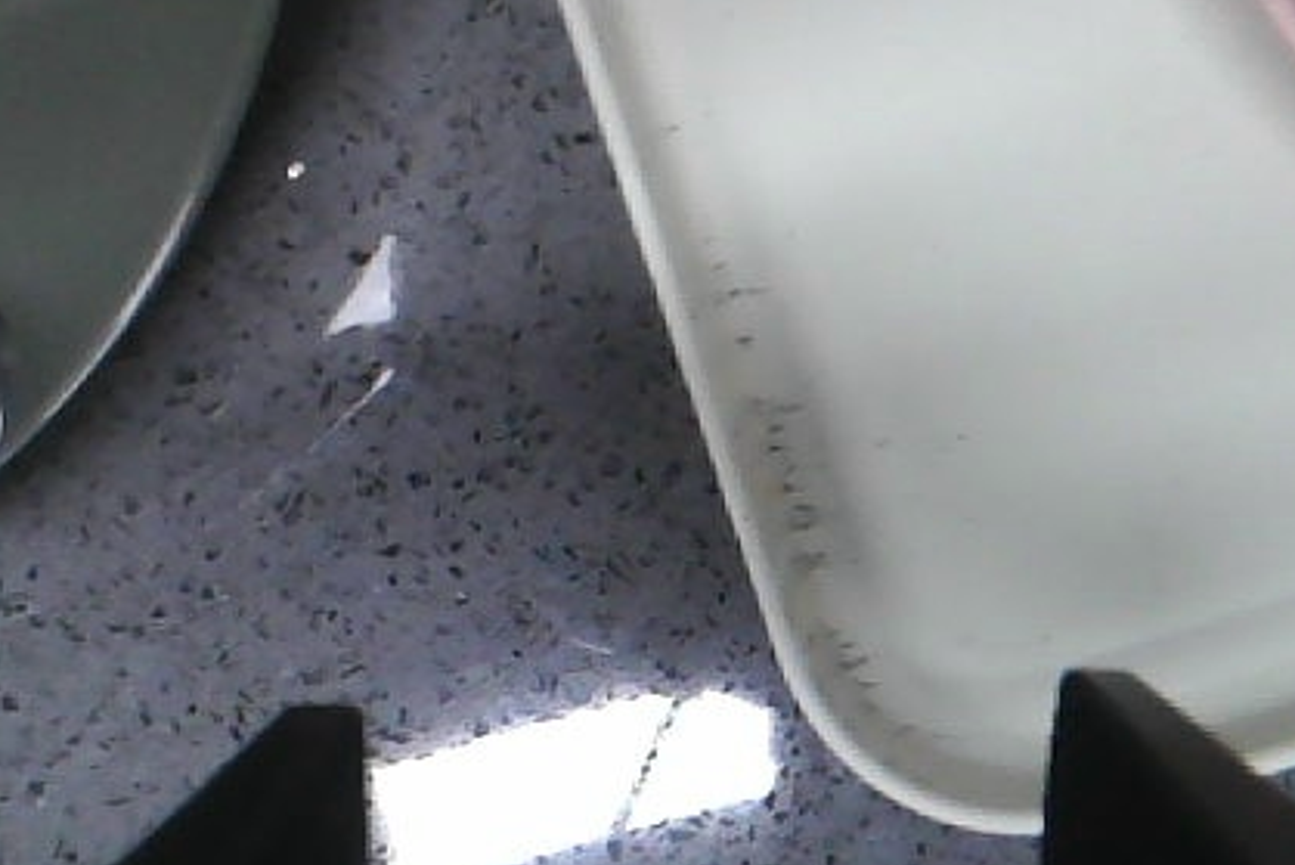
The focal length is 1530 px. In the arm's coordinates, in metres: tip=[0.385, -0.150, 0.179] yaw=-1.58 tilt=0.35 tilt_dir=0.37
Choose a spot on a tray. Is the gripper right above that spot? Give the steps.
Tray: at (1088, 361)
Going straight down, the gripper lands at: (773, 572)
Offset right in the picture ~ 0.044 m
Offset up in the picture ~ 0.031 m
Picture right, in the arm's axes = (cos(yaw), sin(yaw)) = (cos(-1.58), sin(-1.58)) = (-0.009, -1.000)
Picture up, in the arm's axes = (-sin(yaw), cos(yaw)) = (1.000, -0.009)
Move = offset right * picture right + offset up * picture up = 0.044 * (-0.009, -1.000) + 0.031 * (1.000, -0.009) = (0.031, -0.044) m
Target = tip + move = (0.385, -0.150) + (0.031, -0.044) = (0.416, -0.194) m
Length of the move = sqrt(0.031**2 + (-0.044)**2) = 0.054 m
Lined up (within 0.02 m)? 0.054 >= 0.02, so no
